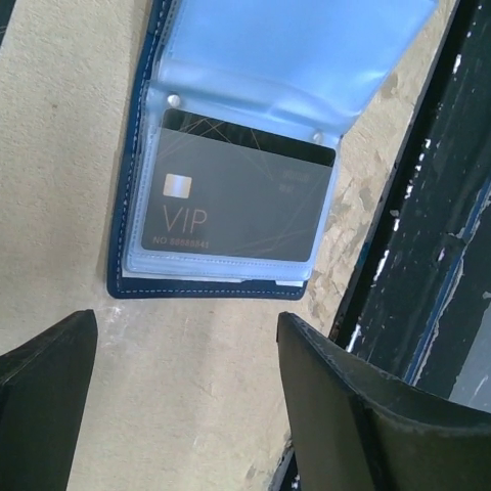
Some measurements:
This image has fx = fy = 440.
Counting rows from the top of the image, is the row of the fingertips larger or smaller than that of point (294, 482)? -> smaller
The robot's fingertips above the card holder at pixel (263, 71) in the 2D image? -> no
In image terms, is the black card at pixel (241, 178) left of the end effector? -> no
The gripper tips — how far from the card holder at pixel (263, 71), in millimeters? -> 99mm
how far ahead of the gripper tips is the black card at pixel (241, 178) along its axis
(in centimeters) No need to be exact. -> 6cm
